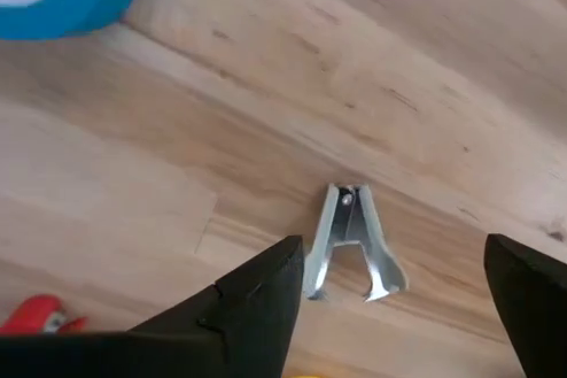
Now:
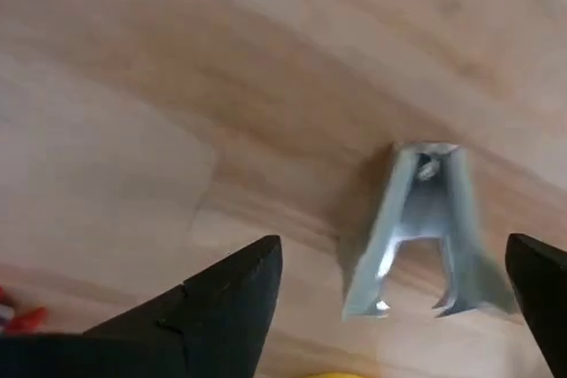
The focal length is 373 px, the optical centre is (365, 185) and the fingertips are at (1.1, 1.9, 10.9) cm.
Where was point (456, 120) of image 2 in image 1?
[366, 170]
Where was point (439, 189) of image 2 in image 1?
[355, 211]
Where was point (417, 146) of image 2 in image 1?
[339, 184]
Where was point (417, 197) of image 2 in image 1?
[341, 216]
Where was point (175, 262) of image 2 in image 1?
[184, 275]
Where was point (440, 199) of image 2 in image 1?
[356, 218]
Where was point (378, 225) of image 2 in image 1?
[318, 236]
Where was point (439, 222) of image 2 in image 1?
[356, 233]
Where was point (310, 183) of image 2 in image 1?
[275, 213]
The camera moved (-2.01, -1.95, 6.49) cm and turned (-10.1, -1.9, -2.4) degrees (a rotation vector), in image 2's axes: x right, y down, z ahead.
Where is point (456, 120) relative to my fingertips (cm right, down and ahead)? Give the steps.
Same point in image 1: (366, 170)
Lens distortion: small
Without the rotation = (366, 170) rotated by (10.1, 1.9, 2.4) degrees = (381, 103)
Disparity in x = 381 - 456 = -75 px
Pixels from centre = 381 - 365 = 16 px
Depth = (focal length * move right - pixels from centre * move ahead) / disparity = (373 * (-2.01) - 16 * 6.49) / (-75) = (-749.73 - 103.84) / (-75) = -853.57 / (-75) = 11.4 cm
Right of the camera = (x - centre x) * depth / focal length = (456 - 365) * 11.4 / 373 = 2.8 cm
Down from the camera = (y - centre y) * depth / focal length = (120 - 185) * 11.4 / 373 = -2.0 cm
From the fingertips = (right, down, depth) - fingertips = (2.8, -2.0, 11.4) - (1.1, 1.9, 10.9) = (1.7, -3.9, 0.5) cm
Would closing now pinch that exact spot? no
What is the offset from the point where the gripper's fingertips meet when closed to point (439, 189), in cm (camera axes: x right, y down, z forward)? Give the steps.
Same point in image 1: (355, 211)
Lens distortion: small
Without the rotation = (355, 211) rotated by (10.1, 1.9, 2.4) degrees = (368, 145)
Disparity in x = 368 - 439 = -71 px
Pixels from centre = 368 - 365 = 3 px
Depth = (focal length * move right - pixels from centre * move ahead) / disparity = (373 * (-2.01) - 3 * 6.49) / (-71) = (-749.73 - 19.47) / (-71) = -769.2 / (-71) = 10.8 cm
Right of the camera = (x - centre x) * depth / focal length = (439 - 365) * 10.8 / 373 = 2.1 cm
Down from the camera = (y - centre y) * depth / focal length = (189 - 185) * 10.8 / 373 = 0.1 cm
From the fingertips = (right, down, depth) - fingertips = (2.1, 0.1, 10.8) - (1.1, 1.9, 10.9) = (1.0, -1.8, -0.1) cm
Would closing now pinch that exact spot? maybe
